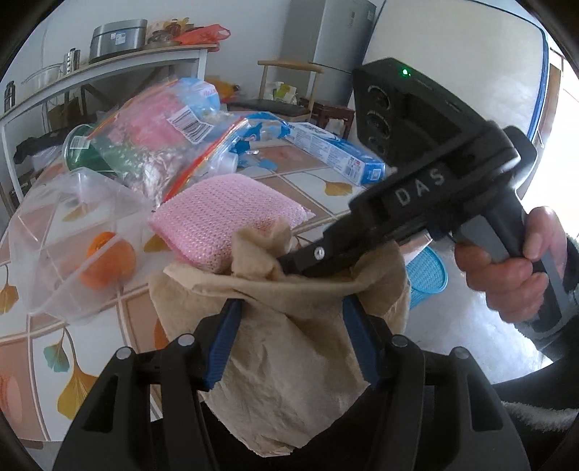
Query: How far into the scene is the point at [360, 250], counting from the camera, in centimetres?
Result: 10.3
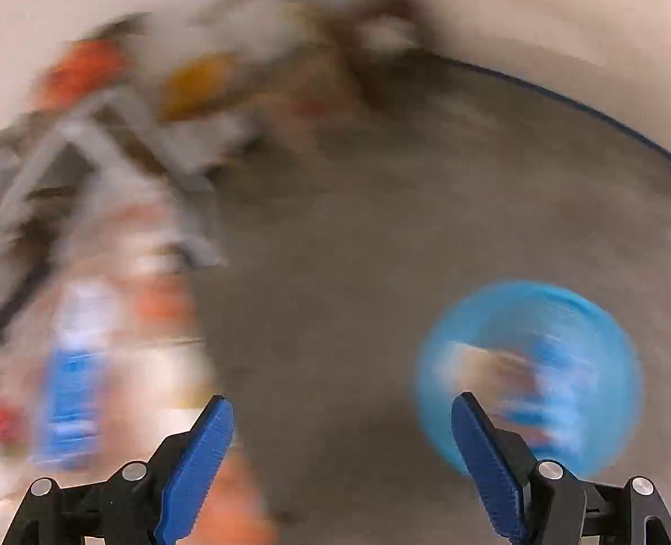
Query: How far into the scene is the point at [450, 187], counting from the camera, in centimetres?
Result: 82.6
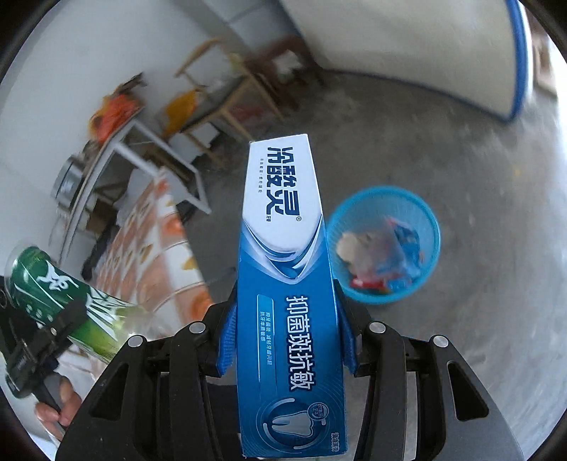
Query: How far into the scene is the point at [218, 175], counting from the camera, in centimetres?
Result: 129.0
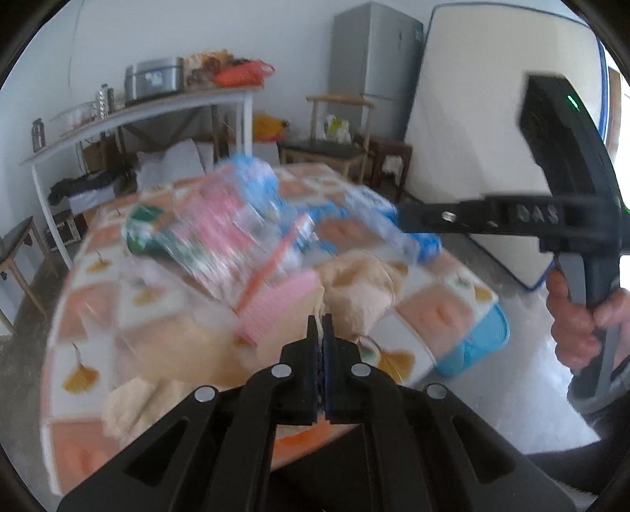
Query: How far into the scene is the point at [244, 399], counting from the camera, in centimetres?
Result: 6.6
